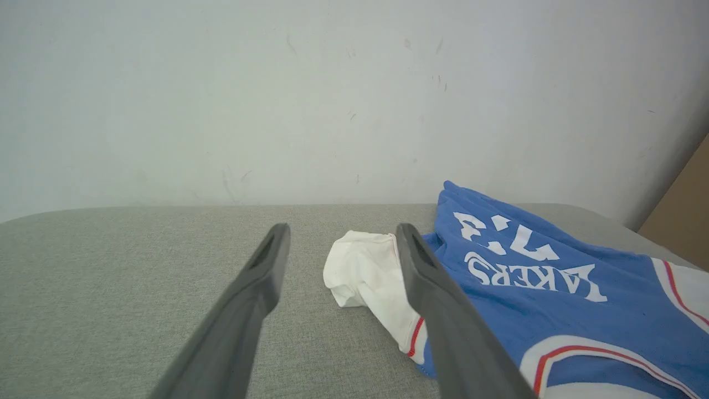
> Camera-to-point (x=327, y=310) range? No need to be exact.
10 in
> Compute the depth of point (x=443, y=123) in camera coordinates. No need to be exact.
23 in
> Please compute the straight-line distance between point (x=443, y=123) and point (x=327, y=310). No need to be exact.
19 in
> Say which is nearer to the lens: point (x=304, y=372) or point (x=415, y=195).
Point (x=304, y=372)
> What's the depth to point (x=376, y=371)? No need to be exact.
8 in
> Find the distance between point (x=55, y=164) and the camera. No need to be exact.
18 in
